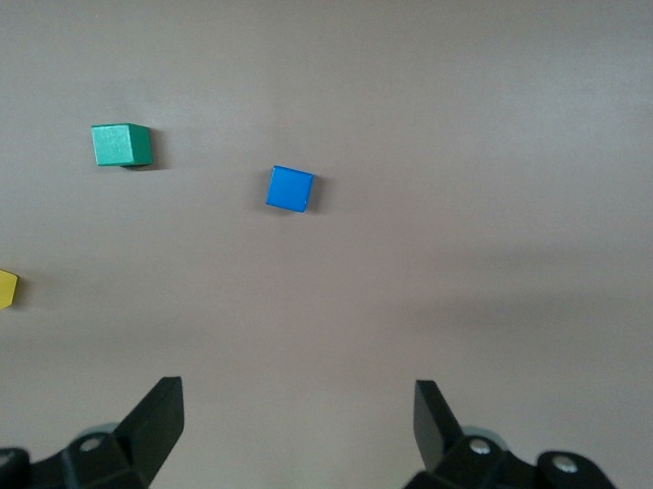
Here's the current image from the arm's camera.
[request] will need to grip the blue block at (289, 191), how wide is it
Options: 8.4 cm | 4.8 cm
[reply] 4.8 cm
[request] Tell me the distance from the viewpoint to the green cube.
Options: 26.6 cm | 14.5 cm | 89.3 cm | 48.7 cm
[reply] 48.7 cm
